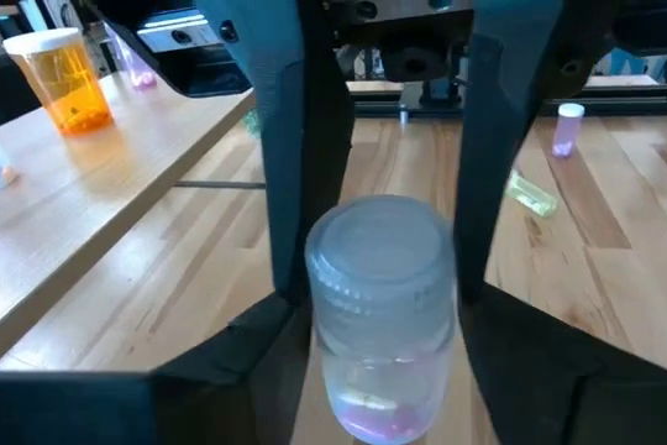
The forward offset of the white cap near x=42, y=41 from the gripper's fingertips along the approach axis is 0.196 metres.
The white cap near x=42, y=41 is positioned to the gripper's left.
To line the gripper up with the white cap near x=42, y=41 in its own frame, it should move 0.223 metres left and 0.081 metres up.
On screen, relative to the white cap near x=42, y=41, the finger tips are lower.
